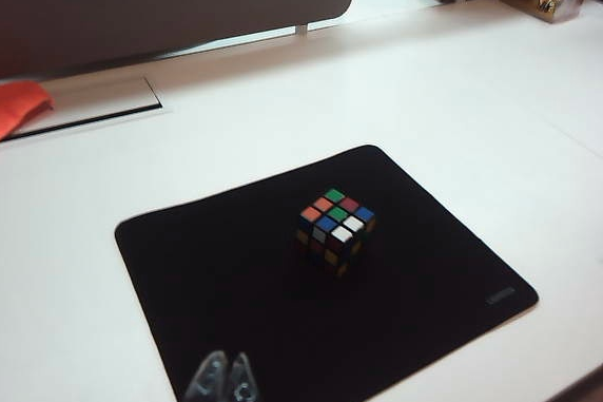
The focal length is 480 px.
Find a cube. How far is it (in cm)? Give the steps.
Position in the image: (334, 226)
Endpoints: (312, 262), (351, 198)
Size in the image = sqrt((351 - 312)^2 + (262 - 198)^2) = 75 px
True size ≈ 7.8 cm
Distance from the camera = focal length * true size / size in the image = 480 * 7.8 / 75 = 49.9 cm
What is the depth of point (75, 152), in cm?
62.8
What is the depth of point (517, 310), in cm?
47.7
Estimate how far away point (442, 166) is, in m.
0.644
